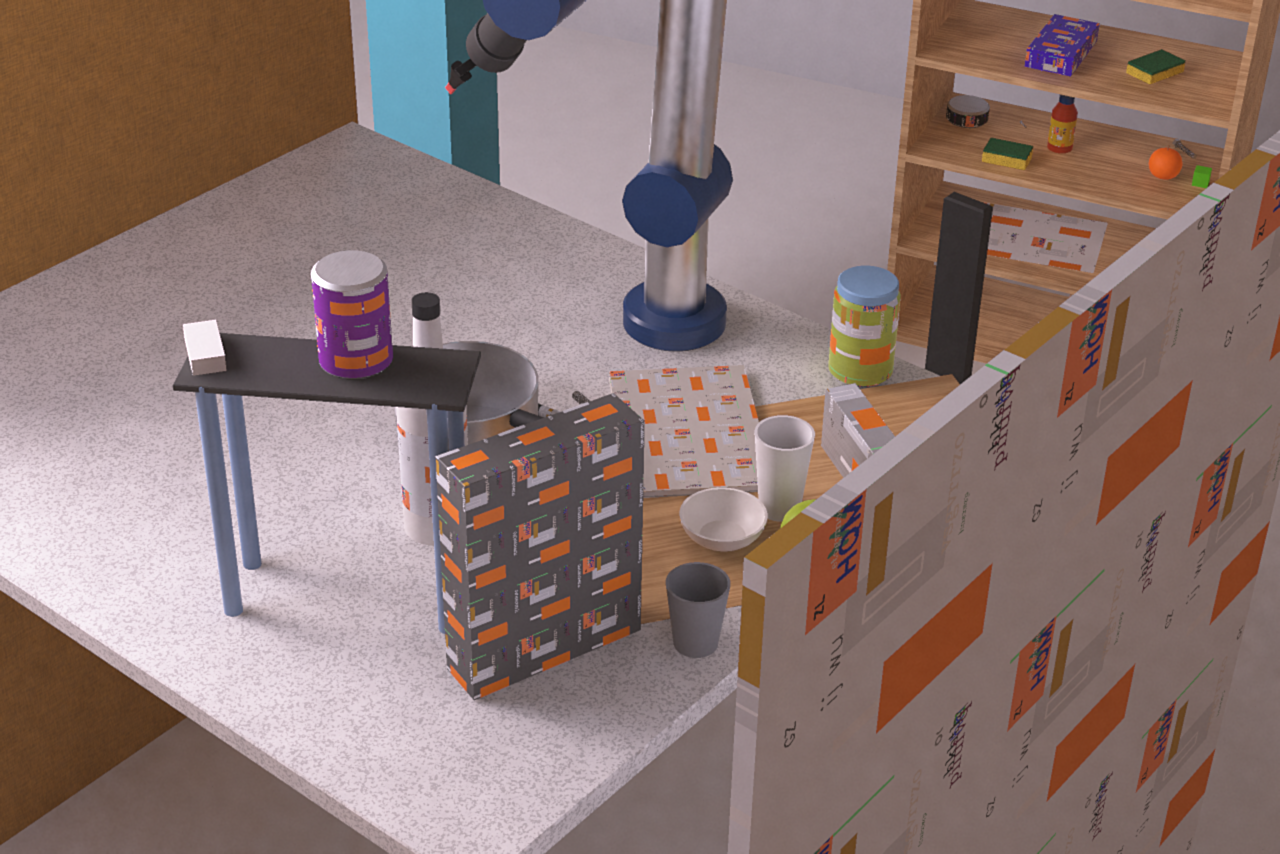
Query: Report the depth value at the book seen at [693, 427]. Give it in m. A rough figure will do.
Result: 2.5
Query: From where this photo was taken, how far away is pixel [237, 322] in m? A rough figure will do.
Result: 2.7
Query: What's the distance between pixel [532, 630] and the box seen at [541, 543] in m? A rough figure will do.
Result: 0.1
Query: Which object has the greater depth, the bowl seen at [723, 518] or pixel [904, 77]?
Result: pixel [904, 77]
